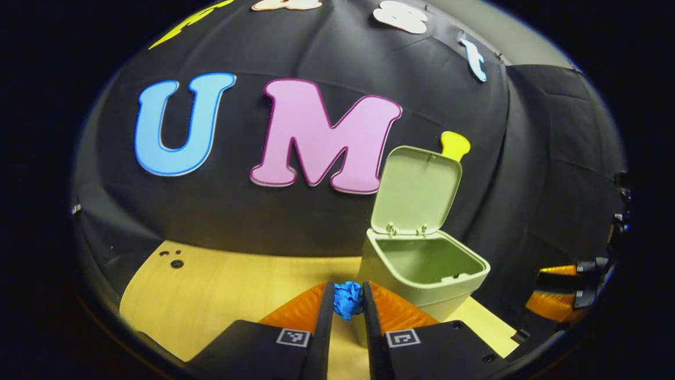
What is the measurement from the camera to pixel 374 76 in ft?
1.288

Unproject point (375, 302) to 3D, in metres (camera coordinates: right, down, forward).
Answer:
(0.023, 0.080, 0.096)

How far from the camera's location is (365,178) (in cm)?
50.2

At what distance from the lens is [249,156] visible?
417mm

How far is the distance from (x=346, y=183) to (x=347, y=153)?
91mm

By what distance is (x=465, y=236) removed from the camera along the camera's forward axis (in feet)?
2.486

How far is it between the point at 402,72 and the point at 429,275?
0.608 metres

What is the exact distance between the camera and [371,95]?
414 millimetres

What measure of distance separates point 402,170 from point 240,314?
20.55 inches

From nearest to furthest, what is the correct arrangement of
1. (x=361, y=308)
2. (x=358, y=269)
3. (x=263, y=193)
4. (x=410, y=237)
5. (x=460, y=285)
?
1. (x=361, y=308)
2. (x=460, y=285)
3. (x=410, y=237)
4. (x=263, y=193)
5. (x=358, y=269)

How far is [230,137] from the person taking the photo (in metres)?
0.385

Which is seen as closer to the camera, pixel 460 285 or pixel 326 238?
pixel 460 285

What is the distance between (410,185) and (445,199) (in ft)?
0.339

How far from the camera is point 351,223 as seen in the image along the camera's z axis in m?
0.552

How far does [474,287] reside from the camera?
197 mm

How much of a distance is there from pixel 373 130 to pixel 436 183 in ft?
0.727

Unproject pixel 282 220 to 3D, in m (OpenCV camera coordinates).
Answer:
(-0.158, 0.095, 0.509)

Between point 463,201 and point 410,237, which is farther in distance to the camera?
point 463,201

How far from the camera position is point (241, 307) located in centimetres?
33.4

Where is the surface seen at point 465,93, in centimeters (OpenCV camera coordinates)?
(44.4, -40.1, 46.0)

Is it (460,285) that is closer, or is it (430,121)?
(460,285)

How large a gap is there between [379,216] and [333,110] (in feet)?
0.976

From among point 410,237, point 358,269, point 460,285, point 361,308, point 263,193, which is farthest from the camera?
point 358,269
